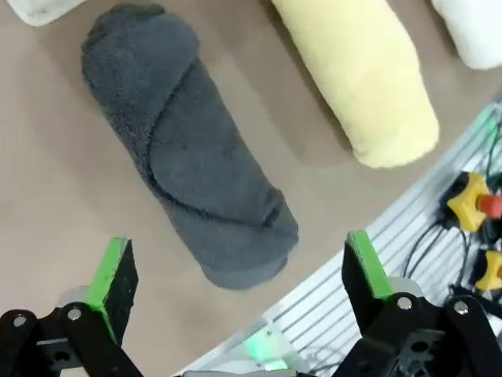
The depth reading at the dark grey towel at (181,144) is 22 centimetres.
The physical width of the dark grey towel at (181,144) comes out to 7 centimetres.
